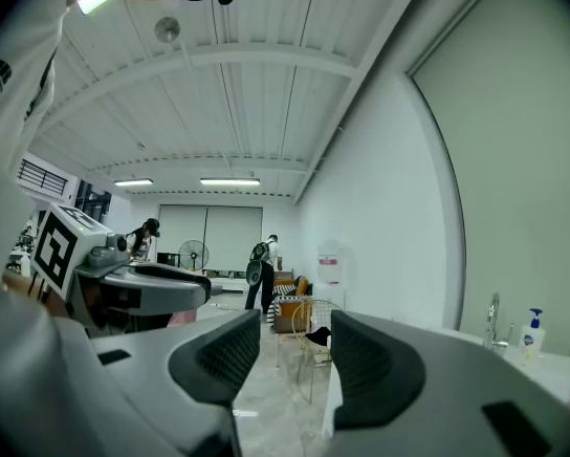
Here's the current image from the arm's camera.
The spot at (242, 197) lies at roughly fifteen feet from the camera.
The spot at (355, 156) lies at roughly five feet from the camera.
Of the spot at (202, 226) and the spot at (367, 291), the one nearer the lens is the spot at (367, 291).
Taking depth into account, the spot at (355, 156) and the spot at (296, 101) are three feet apart.
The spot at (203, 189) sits fourteen feet from the camera.
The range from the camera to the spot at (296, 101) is five feet.
